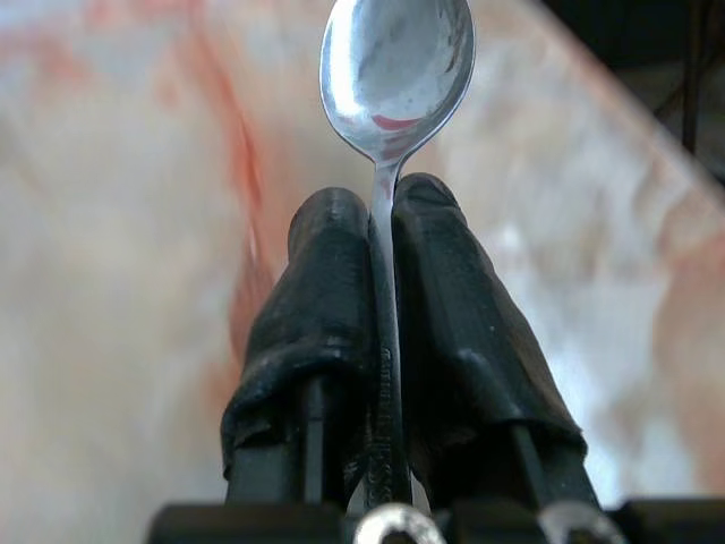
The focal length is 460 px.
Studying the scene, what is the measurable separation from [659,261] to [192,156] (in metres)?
0.151

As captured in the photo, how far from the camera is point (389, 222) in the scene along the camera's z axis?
0.088 meters

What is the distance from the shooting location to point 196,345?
0.119 m

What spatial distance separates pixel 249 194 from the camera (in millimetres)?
147

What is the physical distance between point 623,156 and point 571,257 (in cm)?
4.7

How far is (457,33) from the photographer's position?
10.7 centimetres

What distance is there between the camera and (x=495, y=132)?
0.165m

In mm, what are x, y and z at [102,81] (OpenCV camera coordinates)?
(-101, -72, 178)

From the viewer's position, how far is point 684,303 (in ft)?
0.409

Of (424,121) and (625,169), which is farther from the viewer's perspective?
(625,169)

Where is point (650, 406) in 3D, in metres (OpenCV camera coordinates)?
(0.069, 0.034, 0.109)

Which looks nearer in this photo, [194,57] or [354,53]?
[354,53]

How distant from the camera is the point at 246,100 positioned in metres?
0.172

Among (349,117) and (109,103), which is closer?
(349,117)

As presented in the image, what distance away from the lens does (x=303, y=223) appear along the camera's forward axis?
84 mm

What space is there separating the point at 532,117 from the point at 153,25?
0.160 meters

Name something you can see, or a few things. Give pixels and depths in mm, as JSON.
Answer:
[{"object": "polished steel spoon", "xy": [394, 68], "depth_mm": 112}]
